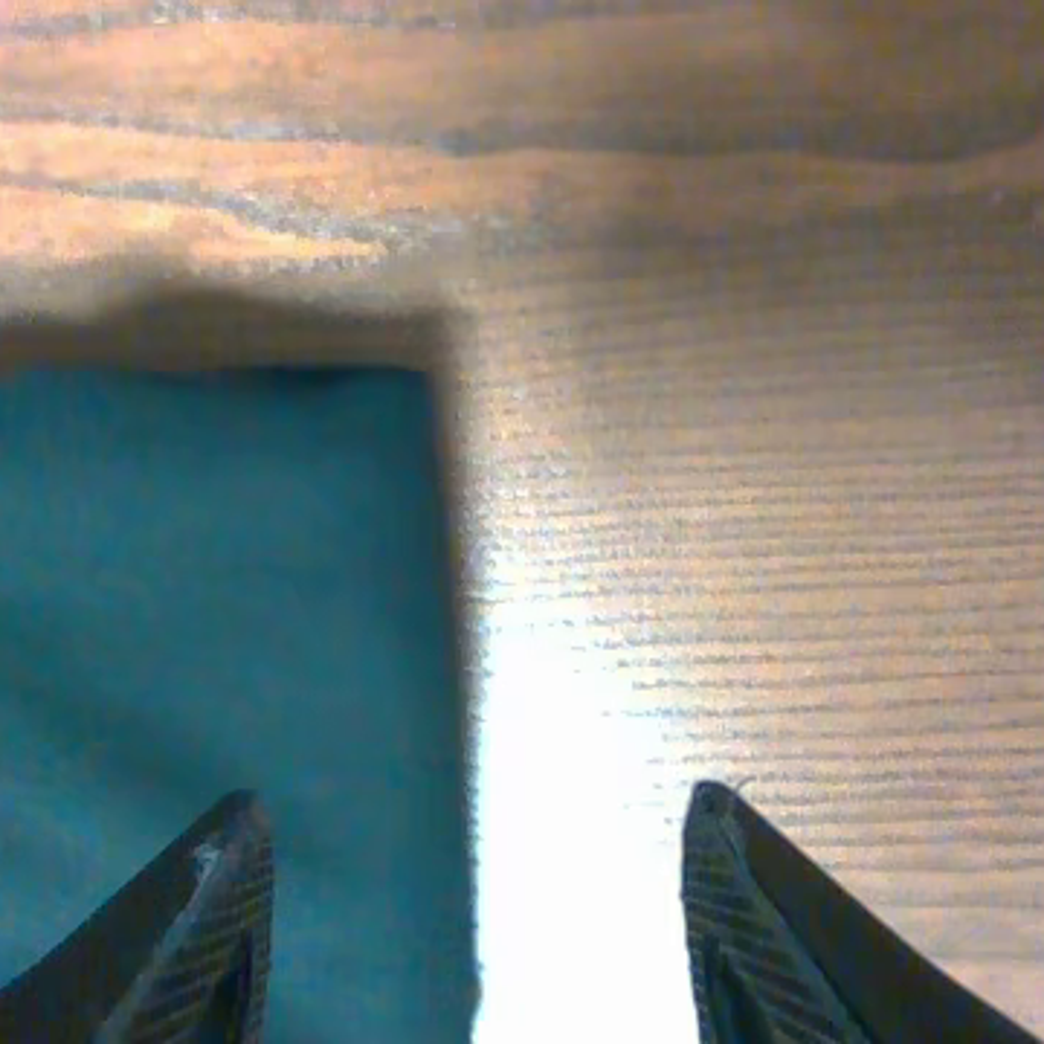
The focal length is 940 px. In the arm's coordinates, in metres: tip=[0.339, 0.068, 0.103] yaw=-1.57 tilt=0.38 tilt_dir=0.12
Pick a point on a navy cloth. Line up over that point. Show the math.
Navy cloth: at (4, 613)
Going straight down, the gripper lands at: (496, 646)
Offset right in the picture: about -0.112 m
Offset up in the picture: about 0.006 m
Picture right, in the arm's axes = (cos(yaw), sin(yaw)) = (cos(-1.57), sin(-1.57)) = (0.001, -1.000)
Picture up, in the arm's axes = (-sin(yaw), cos(yaw)) = (1.000, 0.001)
Move = offset right * picture right + offset up * picture up = -0.112 * (0.001, -1.000) + 0.006 * (1.000, 0.001) = (0.006, 0.112) m
Goal = tip + move = (0.339, 0.068) + (0.006, 0.112) = (0.345, 0.180) m
Distance to move = sqrt(0.006^2 + 0.112^2) = 0.112 m
Lined up already (within 0.02 m)? 0.112 >= 0.02, so no
